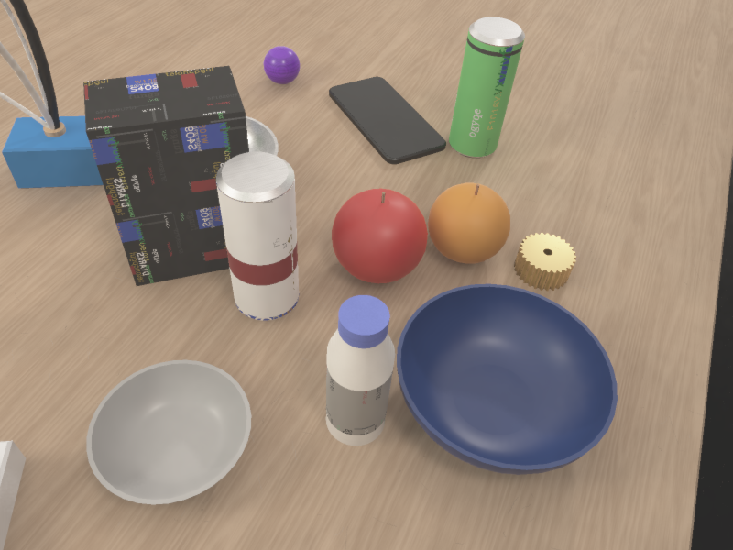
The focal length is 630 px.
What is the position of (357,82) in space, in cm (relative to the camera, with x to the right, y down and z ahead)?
(-1.0, -22.9, 74.7)

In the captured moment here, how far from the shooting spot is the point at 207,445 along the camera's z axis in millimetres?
429

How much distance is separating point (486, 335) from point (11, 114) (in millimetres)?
561

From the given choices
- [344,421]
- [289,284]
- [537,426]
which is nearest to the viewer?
[344,421]

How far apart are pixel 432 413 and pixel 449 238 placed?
15.4 centimetres

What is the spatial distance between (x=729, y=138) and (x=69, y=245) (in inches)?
28.22

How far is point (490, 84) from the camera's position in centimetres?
60.3

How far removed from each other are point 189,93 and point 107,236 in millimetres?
184

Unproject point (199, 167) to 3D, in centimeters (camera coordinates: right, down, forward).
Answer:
(-12.3, -7.9, 45.9)

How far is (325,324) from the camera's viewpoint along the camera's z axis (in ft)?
1.671

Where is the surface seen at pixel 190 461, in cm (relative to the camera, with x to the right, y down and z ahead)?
(-11.8, 12.5, 42.0)

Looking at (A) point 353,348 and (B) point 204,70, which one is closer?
(A) point 353,348

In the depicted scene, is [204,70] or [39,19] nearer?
[204,70]

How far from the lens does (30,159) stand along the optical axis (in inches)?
22.68

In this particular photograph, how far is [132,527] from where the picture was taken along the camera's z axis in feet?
1.289

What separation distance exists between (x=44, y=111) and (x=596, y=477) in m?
0.546

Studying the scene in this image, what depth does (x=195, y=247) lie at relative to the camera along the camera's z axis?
0.515m

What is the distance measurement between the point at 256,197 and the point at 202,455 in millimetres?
177

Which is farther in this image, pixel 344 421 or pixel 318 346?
pixel 318 346

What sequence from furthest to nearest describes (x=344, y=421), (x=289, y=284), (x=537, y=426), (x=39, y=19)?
(x=39, y=19) → (x=289, y=284) → (x=537, y=426) → (x=344, y=421)

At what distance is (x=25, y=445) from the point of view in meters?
0.426

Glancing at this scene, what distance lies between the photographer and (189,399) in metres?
0.449

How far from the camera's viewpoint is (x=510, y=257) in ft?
1.883
